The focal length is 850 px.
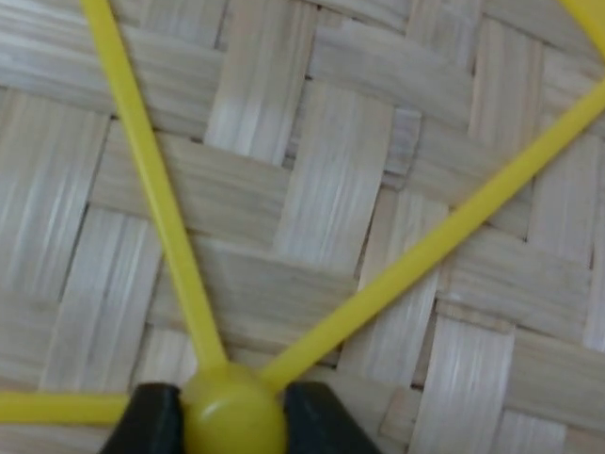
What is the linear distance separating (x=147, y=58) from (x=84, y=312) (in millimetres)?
39

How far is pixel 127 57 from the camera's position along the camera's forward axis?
0.122 metres

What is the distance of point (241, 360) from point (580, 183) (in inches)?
2.49

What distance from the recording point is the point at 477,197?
0.436 feet

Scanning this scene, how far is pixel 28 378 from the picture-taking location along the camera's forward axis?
0.108 metres

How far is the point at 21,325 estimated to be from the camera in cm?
10.9

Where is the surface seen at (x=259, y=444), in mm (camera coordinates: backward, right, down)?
(-106, -5, 27)

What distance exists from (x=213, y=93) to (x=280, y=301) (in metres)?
0.032

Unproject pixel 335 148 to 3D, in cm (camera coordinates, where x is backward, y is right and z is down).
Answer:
(-12.8, 0.5, -1.2)

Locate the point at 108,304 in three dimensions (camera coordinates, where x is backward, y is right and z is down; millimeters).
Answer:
(-114, -26, 11)

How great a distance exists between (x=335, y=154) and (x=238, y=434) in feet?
0.147

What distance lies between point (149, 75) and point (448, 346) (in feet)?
0.195

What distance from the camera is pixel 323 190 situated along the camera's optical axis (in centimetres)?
12.6

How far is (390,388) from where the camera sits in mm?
126

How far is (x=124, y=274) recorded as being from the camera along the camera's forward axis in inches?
4.56

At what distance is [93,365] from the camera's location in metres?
0.112

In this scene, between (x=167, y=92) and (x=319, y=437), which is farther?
(x=167, y=92)

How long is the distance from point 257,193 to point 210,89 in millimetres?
17

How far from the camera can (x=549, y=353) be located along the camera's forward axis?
13.5 centimetres

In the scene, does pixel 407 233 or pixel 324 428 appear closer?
pixel 324 428
